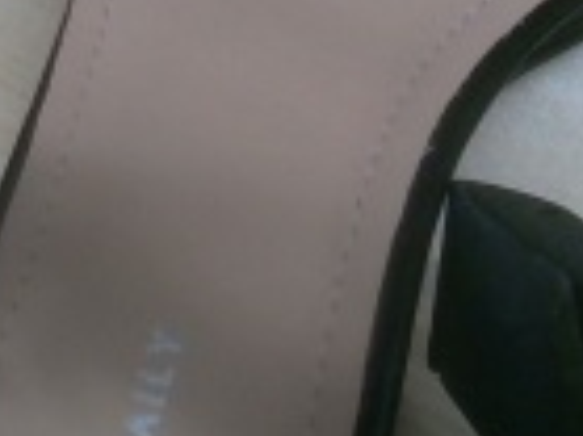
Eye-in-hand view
Input: am i right that pixel (555, 270) is further from camera than pixel (169, 31)
Output: No
Input: Depth estimate for pixel (216, 102), please. No need to be exact. Spell it out.
Output: Five inches
Input: How far into the scene is pixel (65, 400), counting from the camera? No need to be exact. Spell it out.
Output: Five inches
